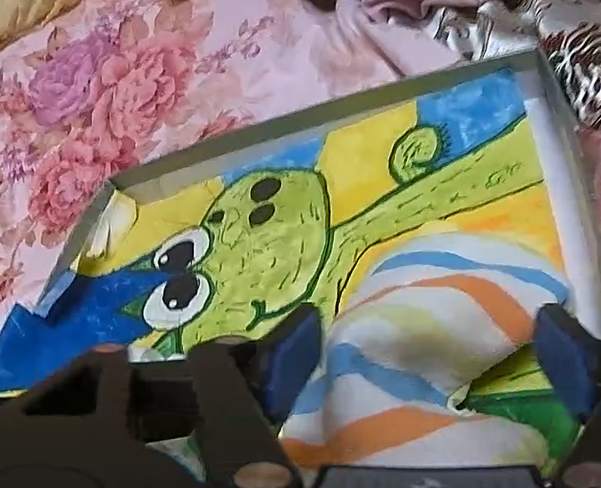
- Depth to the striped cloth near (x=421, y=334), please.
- 17.3cm
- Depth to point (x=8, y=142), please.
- 61.9cm
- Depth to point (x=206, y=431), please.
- 7.3cm
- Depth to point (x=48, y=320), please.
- 37.2cm
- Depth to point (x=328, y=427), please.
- 16.8cm
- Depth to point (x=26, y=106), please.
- 63.9cm
